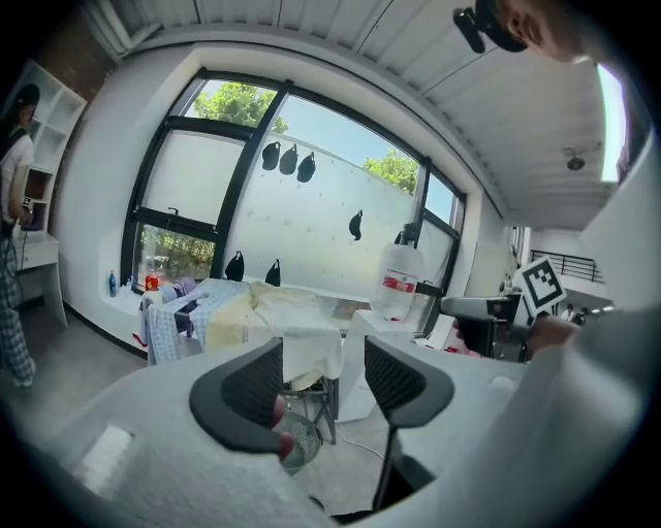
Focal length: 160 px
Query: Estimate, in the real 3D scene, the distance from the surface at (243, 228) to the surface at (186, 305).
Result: 30.7 inches
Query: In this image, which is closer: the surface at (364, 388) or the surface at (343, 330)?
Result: the surface at (364, 388)
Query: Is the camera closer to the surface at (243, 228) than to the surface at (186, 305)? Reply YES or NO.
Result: NO
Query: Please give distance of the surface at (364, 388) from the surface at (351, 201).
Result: 57.0 inches
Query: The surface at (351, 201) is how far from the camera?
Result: 52.8 inches
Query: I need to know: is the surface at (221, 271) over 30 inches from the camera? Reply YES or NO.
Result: YES
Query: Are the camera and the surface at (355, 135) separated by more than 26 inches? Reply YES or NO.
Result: YES
